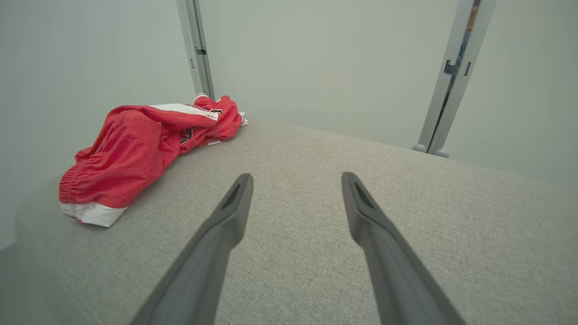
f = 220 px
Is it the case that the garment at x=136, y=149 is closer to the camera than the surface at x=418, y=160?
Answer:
Yes.
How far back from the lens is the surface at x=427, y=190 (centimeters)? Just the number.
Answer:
31.4
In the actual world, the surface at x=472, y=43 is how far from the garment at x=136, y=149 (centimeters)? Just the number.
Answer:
80.5
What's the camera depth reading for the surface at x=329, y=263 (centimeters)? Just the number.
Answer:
22.3
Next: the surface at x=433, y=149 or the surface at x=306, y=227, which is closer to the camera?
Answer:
surface at x=306, y=227
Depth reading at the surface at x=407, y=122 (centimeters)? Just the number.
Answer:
74.1
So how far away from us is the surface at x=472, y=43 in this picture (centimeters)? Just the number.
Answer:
57.0
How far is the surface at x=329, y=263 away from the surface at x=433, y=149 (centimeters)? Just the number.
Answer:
69.2
